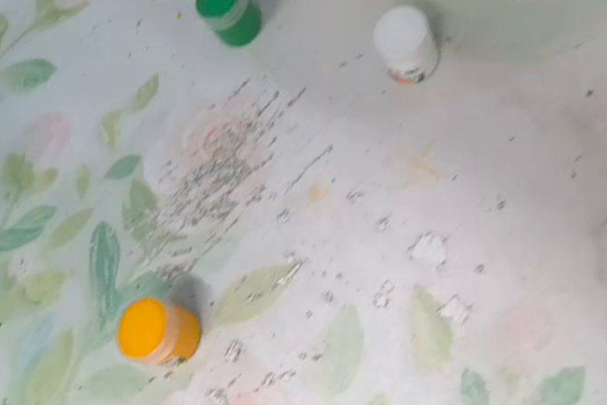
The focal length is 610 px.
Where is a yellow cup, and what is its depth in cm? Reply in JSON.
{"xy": [158, 327], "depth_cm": 33.0}
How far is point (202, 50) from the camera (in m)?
0.439
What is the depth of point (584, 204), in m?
0.329
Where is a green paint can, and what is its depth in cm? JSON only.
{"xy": [230, 12], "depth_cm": 40.2}
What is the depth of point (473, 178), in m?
0.350
